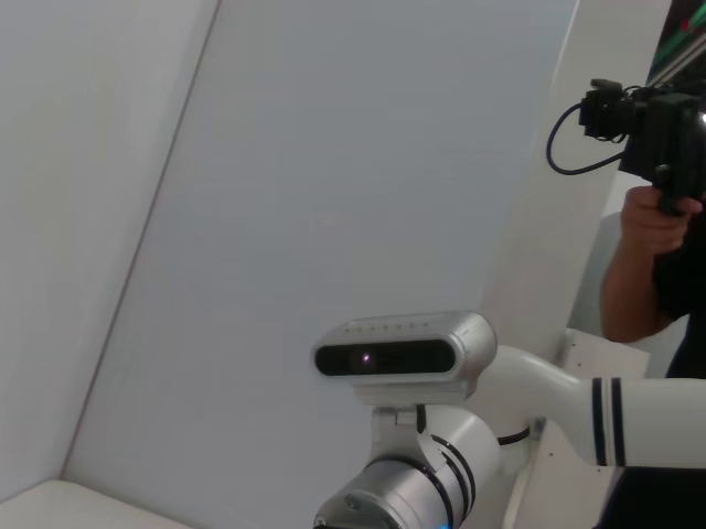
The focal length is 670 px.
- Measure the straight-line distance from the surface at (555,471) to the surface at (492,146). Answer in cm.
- 113.4 cm.
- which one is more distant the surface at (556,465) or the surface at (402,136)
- The surface at (556,465).
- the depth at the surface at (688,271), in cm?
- 82.4 cm.
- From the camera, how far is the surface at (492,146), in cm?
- 74.0 cm.
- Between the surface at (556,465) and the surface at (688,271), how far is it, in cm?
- 93.4 cm.
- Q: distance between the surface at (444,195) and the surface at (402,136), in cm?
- 8.2 cm.
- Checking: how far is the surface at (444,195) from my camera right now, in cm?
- 74.1 cm.
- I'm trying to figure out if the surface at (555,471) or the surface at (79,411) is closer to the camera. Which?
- The surface at (79,411).
